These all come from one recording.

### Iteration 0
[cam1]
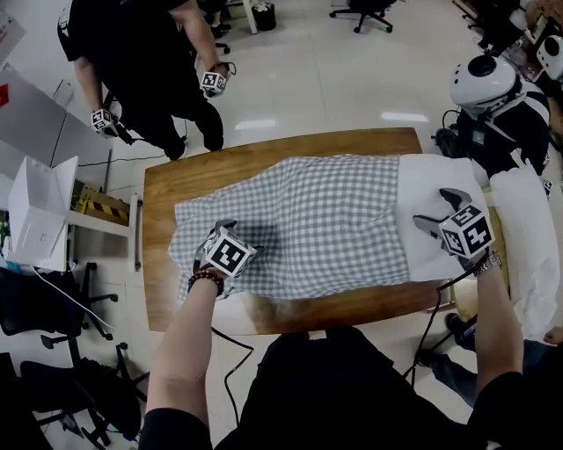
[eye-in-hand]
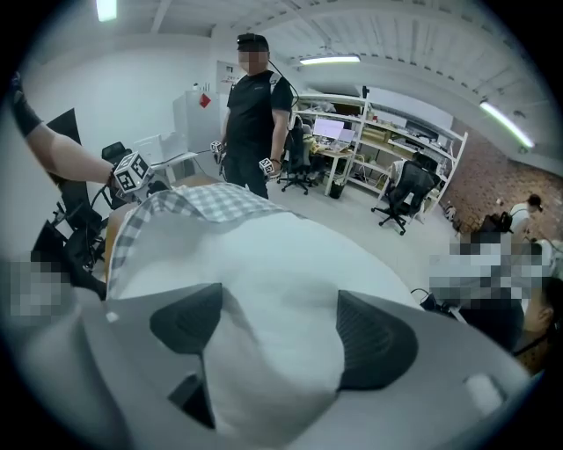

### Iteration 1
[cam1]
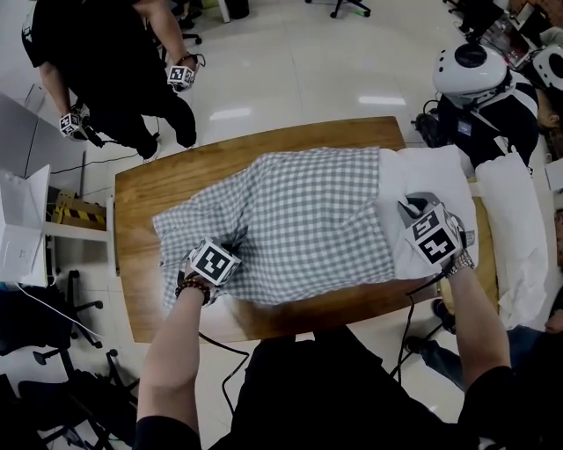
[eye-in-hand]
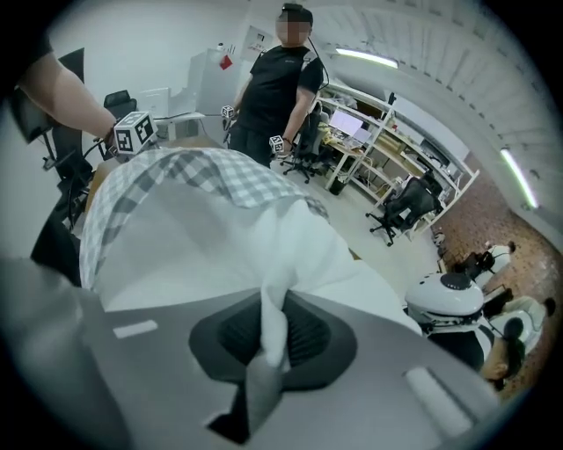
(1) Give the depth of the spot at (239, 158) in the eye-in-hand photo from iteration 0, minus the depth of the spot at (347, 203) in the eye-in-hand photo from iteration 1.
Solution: -1.26 m
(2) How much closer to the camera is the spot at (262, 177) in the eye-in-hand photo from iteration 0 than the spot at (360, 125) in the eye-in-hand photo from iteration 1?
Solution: 0.96 m
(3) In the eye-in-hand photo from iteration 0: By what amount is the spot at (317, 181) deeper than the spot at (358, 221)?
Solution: 0.78 m
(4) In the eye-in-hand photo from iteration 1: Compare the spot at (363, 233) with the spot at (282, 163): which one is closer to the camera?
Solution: The spot at (363, 233)
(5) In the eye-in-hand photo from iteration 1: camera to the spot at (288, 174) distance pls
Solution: 2.31 m
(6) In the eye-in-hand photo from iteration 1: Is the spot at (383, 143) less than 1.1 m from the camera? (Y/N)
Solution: N
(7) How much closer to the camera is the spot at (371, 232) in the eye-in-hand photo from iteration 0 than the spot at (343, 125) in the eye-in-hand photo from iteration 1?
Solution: 0.43 m
